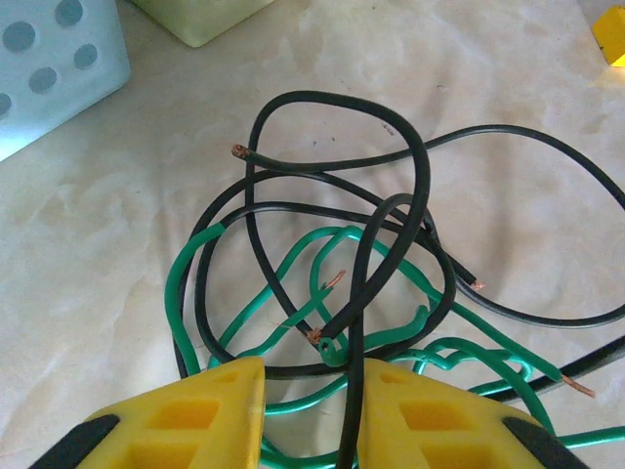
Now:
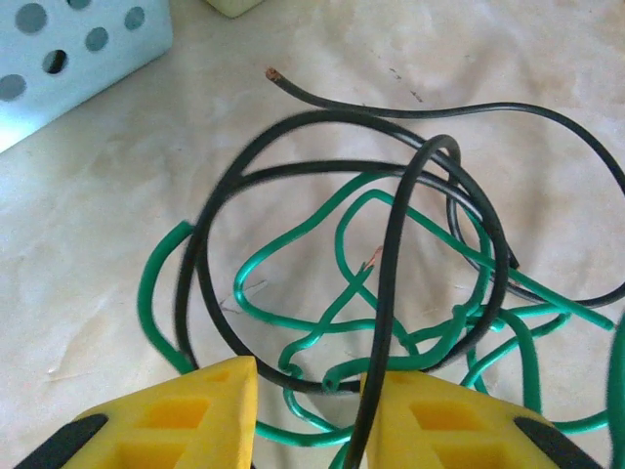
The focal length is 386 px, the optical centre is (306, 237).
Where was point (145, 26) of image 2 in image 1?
[99, 63]
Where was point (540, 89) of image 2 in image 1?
[511, 118]
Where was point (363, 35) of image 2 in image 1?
[333, 65]
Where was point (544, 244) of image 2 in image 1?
[516, 283]
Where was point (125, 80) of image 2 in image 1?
[79, 117]
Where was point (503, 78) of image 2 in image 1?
[475, 108]
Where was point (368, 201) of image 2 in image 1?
[337, 243]
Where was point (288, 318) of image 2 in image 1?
hidden
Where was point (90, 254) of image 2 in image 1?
[38, 311]
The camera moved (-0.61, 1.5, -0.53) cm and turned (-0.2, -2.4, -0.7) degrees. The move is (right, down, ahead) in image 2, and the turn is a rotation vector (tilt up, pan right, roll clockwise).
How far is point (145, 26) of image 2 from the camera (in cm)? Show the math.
Same point in image 1: (99, 63)
Lens distortion: small
With the camera's turn undone = (99, 63) rotated by (0.2, 2.4, 0.7) degrees = (121, 63)
Disparity in y = 63 - 26 = 37 px
Pixels from centre = 63 - 237 = -174 px
Depth = (focal length × move down - pixels from centre × move ahead) / disparity = (386 × 1.5 - (-174) × (-0.53)) / 37 = (579 - 92.22) / 37 = 486.78 / 37 = 13.2 cm
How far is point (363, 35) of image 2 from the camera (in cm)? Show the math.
Same point in image 1: (333, 65)
Lens distortion: small
With the camera's turn undone = (333, 65) rotated by (0.2, 2.4, 0.7) degrees = (351, 63)
Disparity in y = 63 - 35 = 28 px
Pixels from centre = 63 - 237 = -174 px
Depth = (focal length × move down - pixels from centre × move ahead) / disparity = (386 × 1.5 - (-174) × (-0.53)) / 28 = (579 - 92.22) / 28 = 486.78 / 28 = 17.4 cm
